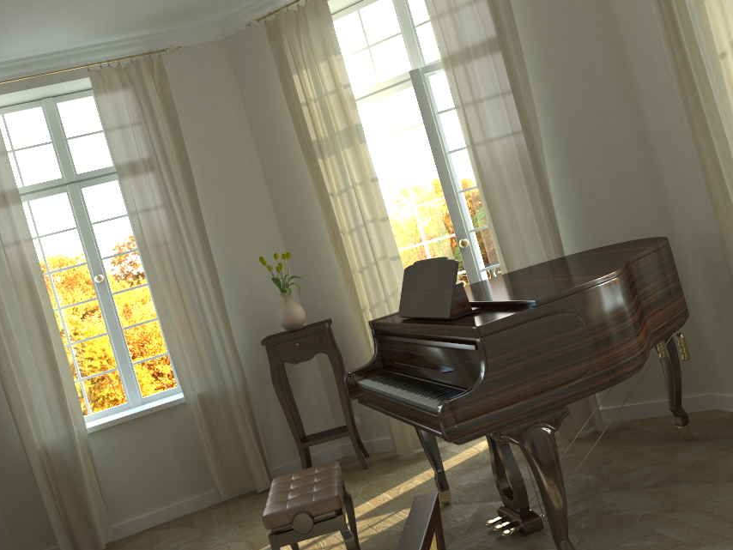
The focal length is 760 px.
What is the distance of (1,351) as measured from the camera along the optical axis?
5286 millimetres

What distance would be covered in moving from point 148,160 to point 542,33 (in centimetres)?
296

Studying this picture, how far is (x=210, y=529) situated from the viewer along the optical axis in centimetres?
525

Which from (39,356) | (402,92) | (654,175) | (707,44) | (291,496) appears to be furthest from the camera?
(402,92)

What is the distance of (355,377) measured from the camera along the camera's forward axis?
4.41 m

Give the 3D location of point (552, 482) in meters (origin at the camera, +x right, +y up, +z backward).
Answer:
(0.75, -0.84, -3.12)

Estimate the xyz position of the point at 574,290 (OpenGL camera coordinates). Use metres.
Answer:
(0.87, -0.06, -3.20)

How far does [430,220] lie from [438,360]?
7.82ft

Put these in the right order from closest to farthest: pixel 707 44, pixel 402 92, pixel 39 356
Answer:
1. pixel 707 44
2. pixel 39 356
3. pixel 402 92

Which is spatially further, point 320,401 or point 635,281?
point 320,401

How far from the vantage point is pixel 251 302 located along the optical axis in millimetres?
6002

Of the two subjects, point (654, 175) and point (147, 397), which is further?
point (147, 397)

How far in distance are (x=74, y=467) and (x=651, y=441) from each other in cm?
384

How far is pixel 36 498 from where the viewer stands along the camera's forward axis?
5.50m

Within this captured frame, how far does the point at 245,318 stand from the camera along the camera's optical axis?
599 centimetres

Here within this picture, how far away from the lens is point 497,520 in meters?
3.97

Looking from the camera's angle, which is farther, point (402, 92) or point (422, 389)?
point (402, 92)

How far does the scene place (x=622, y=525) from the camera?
3611mm

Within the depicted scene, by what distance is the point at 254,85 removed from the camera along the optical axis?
5974 millimetres

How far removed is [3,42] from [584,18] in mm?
3862

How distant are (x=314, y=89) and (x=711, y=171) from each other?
2764 mm

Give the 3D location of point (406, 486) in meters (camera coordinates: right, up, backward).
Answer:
(0.26, -1.38, -5.02)

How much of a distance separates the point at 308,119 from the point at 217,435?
2.48 m
